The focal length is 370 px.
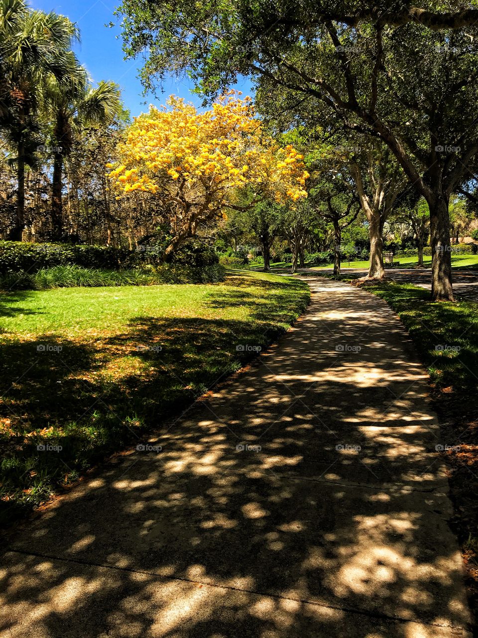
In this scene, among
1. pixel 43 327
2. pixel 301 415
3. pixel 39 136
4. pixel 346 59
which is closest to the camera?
pixel 301 415

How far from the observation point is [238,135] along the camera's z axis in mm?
16469

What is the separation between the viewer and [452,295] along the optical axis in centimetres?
1262

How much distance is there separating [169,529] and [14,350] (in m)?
5.04

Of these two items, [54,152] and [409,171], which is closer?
[409,171]

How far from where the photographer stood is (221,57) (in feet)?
26.5

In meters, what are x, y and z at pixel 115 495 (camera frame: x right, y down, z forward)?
(-1.10, 1.56, 3.28)

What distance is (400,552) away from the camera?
251 centimetres

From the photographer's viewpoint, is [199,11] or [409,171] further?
[409,171]

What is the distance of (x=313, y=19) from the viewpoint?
728 cm

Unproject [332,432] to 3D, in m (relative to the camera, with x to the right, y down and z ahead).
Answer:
(1.07, 1.30, 4.23)

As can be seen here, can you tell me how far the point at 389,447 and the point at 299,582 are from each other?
1.98 m

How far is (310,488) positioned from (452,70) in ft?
43.8

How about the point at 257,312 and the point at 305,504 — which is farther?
the point at 257,312

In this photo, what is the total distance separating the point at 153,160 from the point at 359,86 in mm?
8522

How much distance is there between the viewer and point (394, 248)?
6512cm

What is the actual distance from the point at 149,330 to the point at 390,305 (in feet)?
29.8

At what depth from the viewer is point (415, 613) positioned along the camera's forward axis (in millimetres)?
2074

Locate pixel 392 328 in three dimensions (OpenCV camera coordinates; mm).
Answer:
(3976, 252, 9586)

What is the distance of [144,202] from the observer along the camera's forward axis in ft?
70.6

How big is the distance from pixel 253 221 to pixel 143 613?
32.6 meters

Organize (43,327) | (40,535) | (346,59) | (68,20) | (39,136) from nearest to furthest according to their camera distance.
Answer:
(40,535) < (43,327) < (346,59) < (68,20) < (39,136)

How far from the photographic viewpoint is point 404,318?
1044cm
